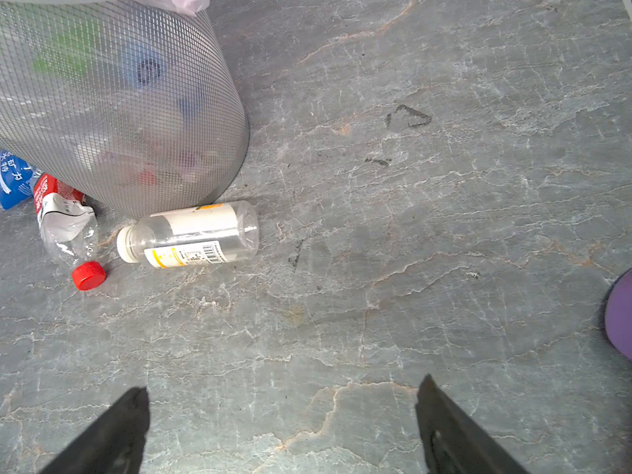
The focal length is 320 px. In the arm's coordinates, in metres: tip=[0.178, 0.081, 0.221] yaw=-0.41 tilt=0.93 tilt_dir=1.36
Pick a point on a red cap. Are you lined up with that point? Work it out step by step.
Red cap: pixel (88, 275)
Where the gripper would land if lowered vertically: (340, 390)
Offset right in the picture ≈ -0.275 m
Offset up in the picture ≈ 0.113 m
Picture right, in the arm's axes = (cos(yaw), sin(yaw)) = (cos(-0.41), sin(-0.41)) = (0.917, -0.399)
Picture up, in the arm's axes = (-sin(yaw), cos(yaw)) = (0.399, 0.917)
Move = offset right × picture right + offset up × picture up = -0.275 × (0.917, -0.399) + 0.113 × (0.399, 0.917) = (-0.207, 0.213) m
New position = tip + move = (0.178, 0.081) + (-0.207, 0.213) = (-0.029, 0.294) m
Length of the move = √((-0.207)² + 0.213²) = 0.297 m
Lined up (within 0.02 m)? 0.297 ≥ 0.02, so no
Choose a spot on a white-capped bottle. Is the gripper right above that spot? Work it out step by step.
White-capped bottle: pixel (210, 234)
Where the gripper would land if lowered vertically: (340, 390)
Offset right in the picture ≈ -0.110 m
Offset up in the picture ≈ 0.130 m
Picture right, in the arm's axes = (cos(yaw), sin(yaw)) = (cos(-0.41), sin(-0.41)) = (0.917, -0.399)
Picture up, in the arm's axes = (-sin(yaw), cos(yaw)) = (0.399, 0.917)
Move = offset right × picture right + offset up × picture up = -0.110 × (0.917, -0.399) + 0.130 × (0.399, 0.917) = (-0.049, 0.163) m
New position = tip + move = (0.178, 0.081) + (-0.049, 0.163) = (0.129, 0.244) m
Length of the move = √((-0.049)² + 0.163²) = 0.170 m
Lined up (within 0.02 m)? 0.170 ≥ 0.02, so no
